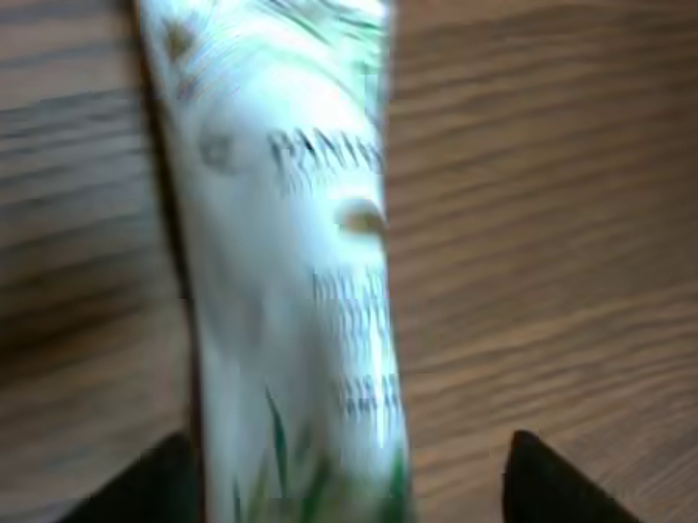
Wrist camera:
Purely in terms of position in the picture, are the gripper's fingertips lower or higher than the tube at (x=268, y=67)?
lower

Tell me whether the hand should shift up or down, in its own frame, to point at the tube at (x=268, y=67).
up

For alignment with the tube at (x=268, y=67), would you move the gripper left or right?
left

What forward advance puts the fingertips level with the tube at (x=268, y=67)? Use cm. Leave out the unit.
5.4

